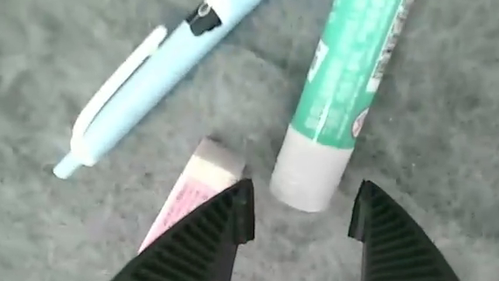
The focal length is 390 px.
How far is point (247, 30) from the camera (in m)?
0.119
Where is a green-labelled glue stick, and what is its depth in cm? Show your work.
Pixel: (354, 66)
Edges: (317, 45), (383, 72)
Apparent span = sqrt((383 - 317)**2 + (72 - 45)**2) = 71 px
Actual span ~ 2.1 cm
Distance from the camera = focal length * actual span / apparent span = 390 * 2.1 / 71 = 11.5 cm
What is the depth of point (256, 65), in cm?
12.3
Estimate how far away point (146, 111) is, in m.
0.126
